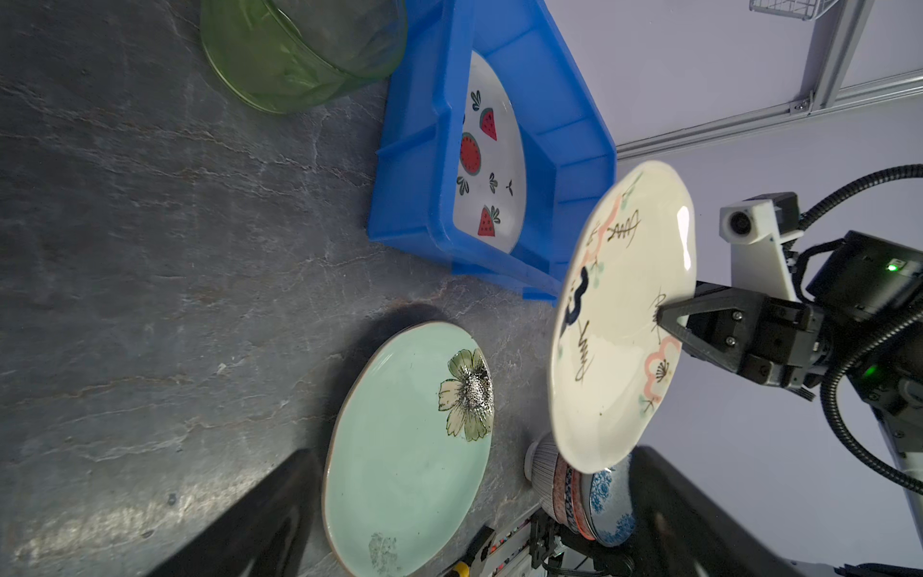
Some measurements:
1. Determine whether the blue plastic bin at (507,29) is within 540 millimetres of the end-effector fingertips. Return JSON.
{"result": true}
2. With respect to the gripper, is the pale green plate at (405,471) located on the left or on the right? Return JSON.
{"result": "left"}
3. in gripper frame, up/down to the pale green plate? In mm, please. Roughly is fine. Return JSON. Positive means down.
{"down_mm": 180}
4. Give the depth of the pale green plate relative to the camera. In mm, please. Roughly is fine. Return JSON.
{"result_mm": 287}
